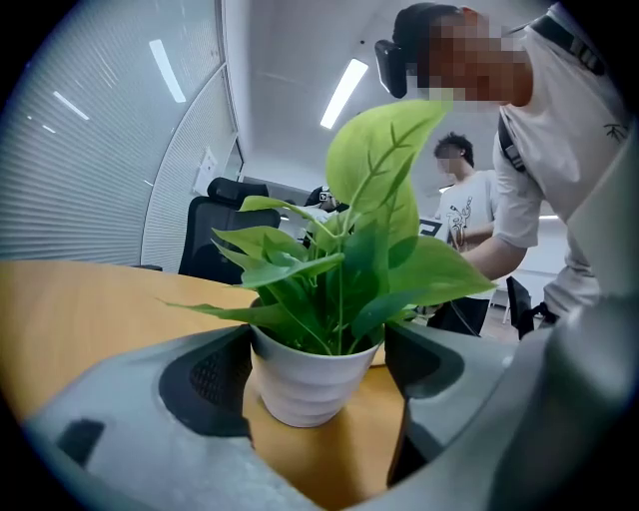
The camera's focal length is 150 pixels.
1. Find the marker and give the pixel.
not found
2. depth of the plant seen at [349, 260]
8.4 centimetres
